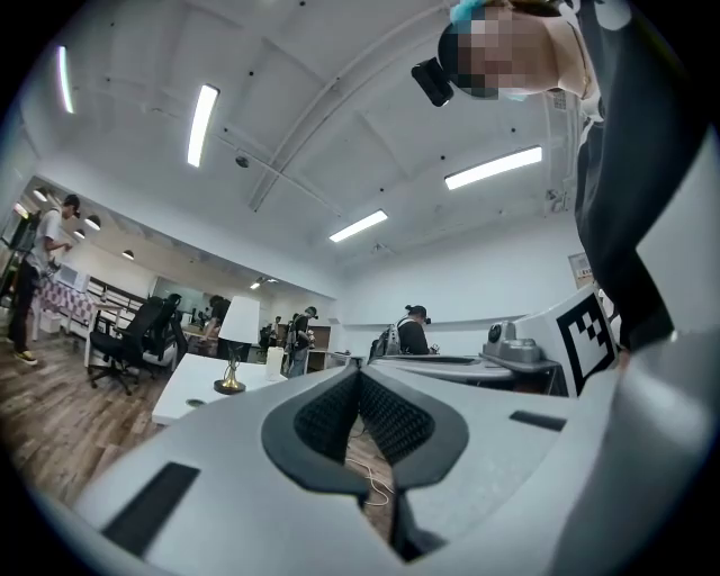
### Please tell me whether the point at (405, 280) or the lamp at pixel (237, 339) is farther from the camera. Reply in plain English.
Between the lamp at pixel (237, 339) and the point at (405, 280), the one that lies farther from the camera is the point at (405, 280).

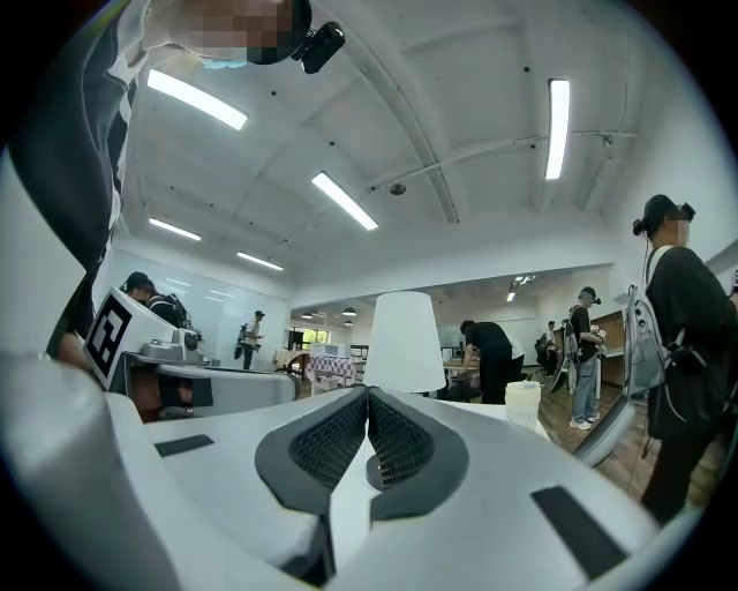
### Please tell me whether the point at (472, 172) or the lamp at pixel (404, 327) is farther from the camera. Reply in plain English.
Between the lamp at pixel (404, 327) and the point at (472, 172), the one that lies farther from the camera is the point at (472, 172).

